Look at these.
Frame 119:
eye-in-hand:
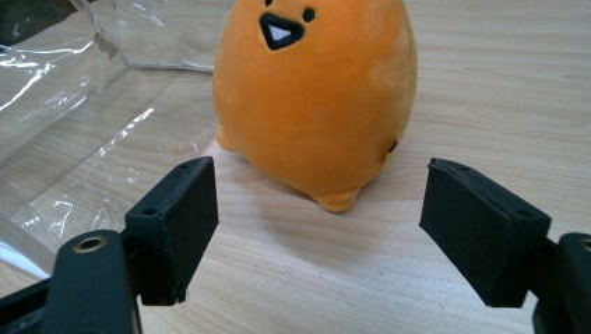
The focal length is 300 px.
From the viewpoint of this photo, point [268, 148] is sixteen centimetres away.
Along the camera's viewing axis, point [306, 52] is thirteen centimetres out.
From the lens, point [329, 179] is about seventeen centimetres away.
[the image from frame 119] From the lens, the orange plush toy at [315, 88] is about fourteen centimetres away.
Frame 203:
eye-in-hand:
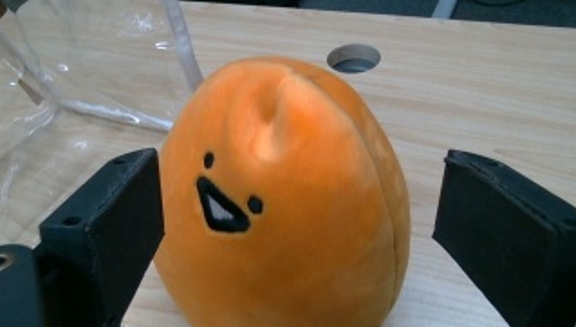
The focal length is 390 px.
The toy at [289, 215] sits twelve centimetres from the camera.
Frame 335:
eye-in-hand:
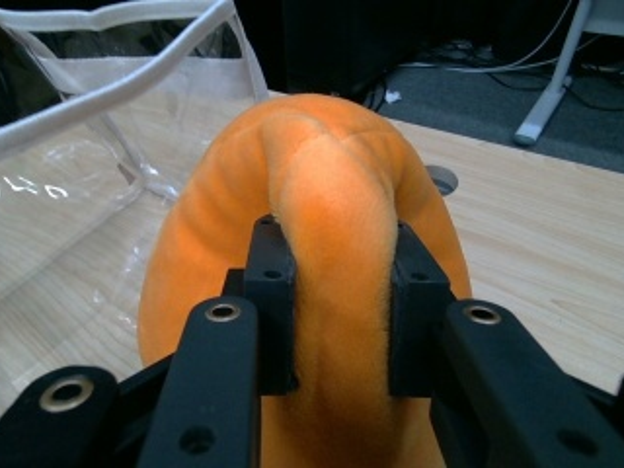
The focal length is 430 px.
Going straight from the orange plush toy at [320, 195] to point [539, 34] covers one hundred ninety-eight centimetres.
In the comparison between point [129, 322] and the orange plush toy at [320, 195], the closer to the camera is the orange plush toy at [320, 195].
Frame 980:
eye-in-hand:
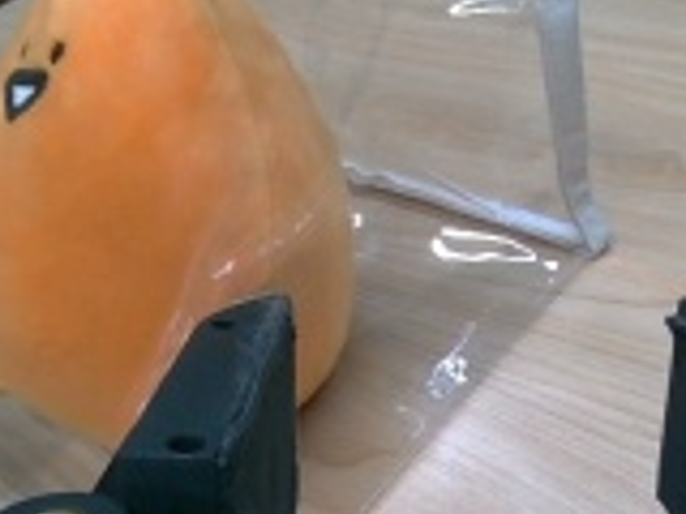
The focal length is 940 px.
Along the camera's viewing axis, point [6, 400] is thirty-four centimetres out.
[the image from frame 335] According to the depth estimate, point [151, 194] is forty-four centimetres from the camera.
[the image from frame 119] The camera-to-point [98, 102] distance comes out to thirty-four centimetres.
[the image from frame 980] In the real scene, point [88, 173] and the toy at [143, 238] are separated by two centimetres, point to point.
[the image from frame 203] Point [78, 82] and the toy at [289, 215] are thirty centimetres apart.
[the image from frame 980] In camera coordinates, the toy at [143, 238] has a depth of twenty-three centimetres.
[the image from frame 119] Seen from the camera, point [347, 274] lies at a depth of seventeen centimetres.
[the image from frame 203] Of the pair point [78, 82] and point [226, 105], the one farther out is point [78, 82].
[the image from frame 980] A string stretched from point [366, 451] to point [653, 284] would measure eleven centimetres.
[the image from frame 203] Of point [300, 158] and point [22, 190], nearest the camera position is point [300, 158].
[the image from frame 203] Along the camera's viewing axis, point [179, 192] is fifteen centimetres out.
